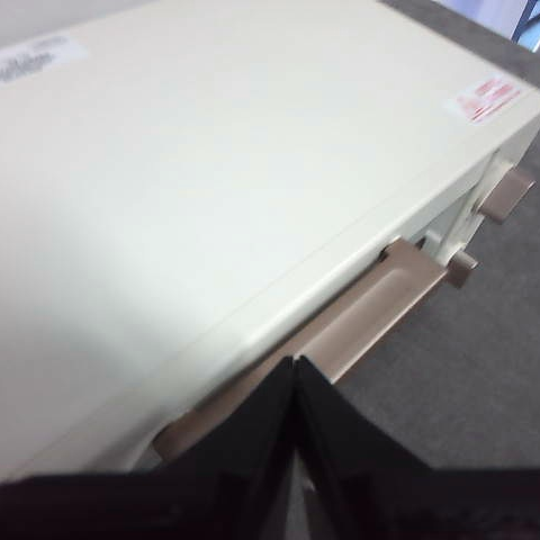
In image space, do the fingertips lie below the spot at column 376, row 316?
Yes.

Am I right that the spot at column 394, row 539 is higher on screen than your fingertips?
No.

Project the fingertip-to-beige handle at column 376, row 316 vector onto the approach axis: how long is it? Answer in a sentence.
Along the tool axis, the beige handle at column 376, row 316 sits beyond the tool tip by 75 millimetres.

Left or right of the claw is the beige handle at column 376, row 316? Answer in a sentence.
Compared with the jaws, the beige handle at column 376, row 316 is off to the right.

